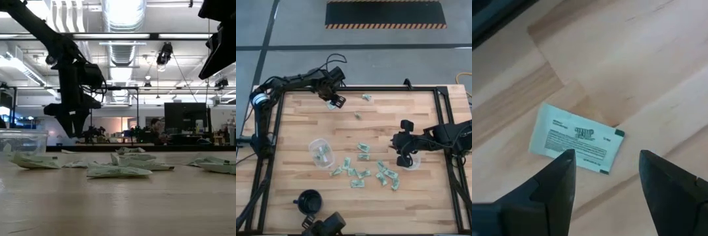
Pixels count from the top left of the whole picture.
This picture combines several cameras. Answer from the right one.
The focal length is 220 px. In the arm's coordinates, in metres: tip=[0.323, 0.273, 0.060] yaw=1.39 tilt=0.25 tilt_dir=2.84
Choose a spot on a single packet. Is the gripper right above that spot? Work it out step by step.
Single packet: at (576, 139)
Where the gripper would land: (601, 142)
Offset right in the image ≈ -0.018 m
Offset up in the image ≈ 0.003 m
Image right, in the arm's axes = (cos(yaw), sin(yaw)) = (cos(1.39), sin(1.39)) = (0.180, 0.984)
Image up, in the arm's axes = (-sin(yaw), cos(yaw)) = (-0.984, 0.180)
Move = offset right × image right + offset up × image up = -0.018 × (0.180, 0.984) + 0.003 × (-0.984, 0.180) = (-0.006, -0.017) m
Target = tip + move = (0.323, 0.273) + (-0.006, -0.017) = (0.317, 0.256) m
Distance to move = √((-0.006)² + (-0.017)²) = 0.018 m
Lined up (within 0.02 m)? 0.018 < 0.02, so yes
